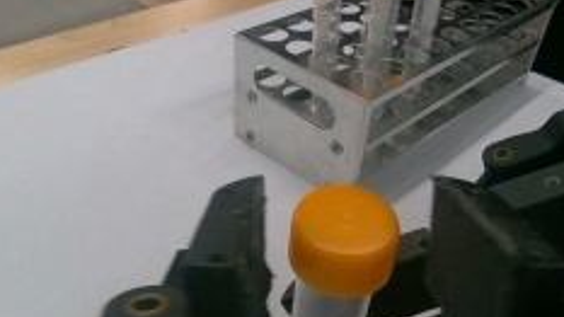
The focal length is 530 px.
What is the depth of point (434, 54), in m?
0.311
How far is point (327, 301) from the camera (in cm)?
11.3
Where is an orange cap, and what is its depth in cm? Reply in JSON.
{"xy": [342, 245], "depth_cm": 8.9}
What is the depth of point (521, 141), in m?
0.135
